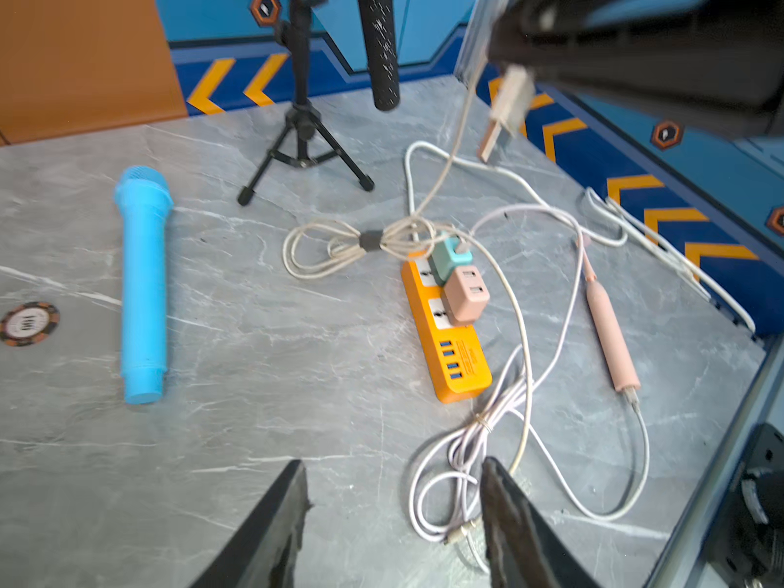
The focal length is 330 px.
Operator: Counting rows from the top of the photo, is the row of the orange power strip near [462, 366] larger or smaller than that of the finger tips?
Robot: The row number is smaller for the orange power strip near [462, 366].
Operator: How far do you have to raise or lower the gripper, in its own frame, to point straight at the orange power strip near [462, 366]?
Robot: You'd move 120 millimeters down.
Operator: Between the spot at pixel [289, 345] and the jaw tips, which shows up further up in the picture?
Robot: The spot at pixel [289, 345] is further up in the picture.
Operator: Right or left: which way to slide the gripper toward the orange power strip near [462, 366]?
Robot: Right.
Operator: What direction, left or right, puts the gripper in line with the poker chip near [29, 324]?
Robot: The poker chip near [29, 324]? left.
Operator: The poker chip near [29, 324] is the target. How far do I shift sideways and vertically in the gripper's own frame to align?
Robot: The gripper should go 316 millimeters left and 67 millimeters down.
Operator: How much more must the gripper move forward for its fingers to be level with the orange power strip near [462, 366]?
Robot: It's 192 millimeters.
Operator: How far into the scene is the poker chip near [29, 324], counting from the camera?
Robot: About 284 millimeters.
